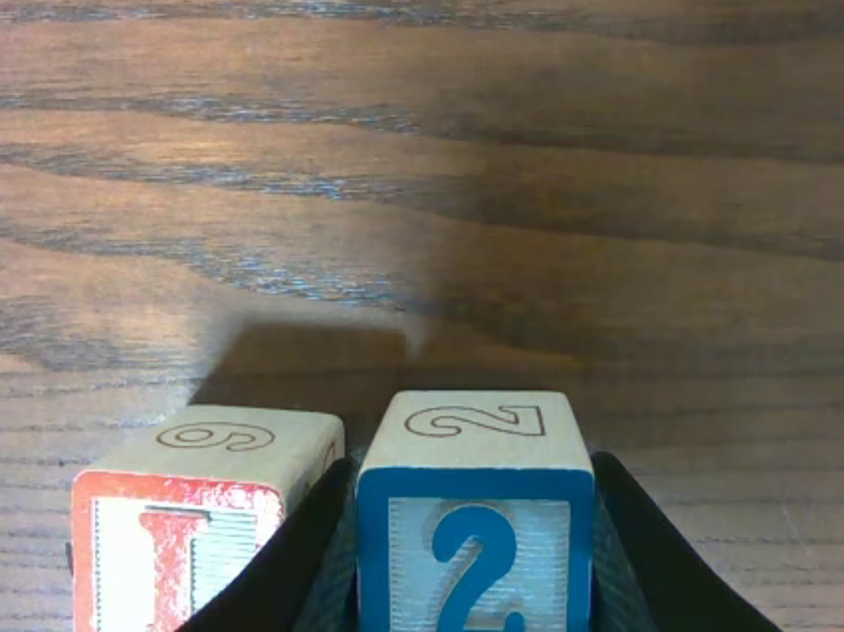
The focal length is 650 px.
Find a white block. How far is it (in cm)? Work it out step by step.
Position in the image: (476, 494)
Opposite edges: (359, 512), (591, 512)
Size in the image = 591 - 359 = 232 px
Real size ~ 2.8 cm
Depth = focal length * real size / size in the image = 650 * 2.8 / 232 = 7.8 cm
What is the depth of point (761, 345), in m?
0.106
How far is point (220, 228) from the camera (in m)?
0.111
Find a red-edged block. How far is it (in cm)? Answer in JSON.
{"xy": [185, 500], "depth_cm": 8.4}
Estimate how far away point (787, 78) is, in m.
0.102
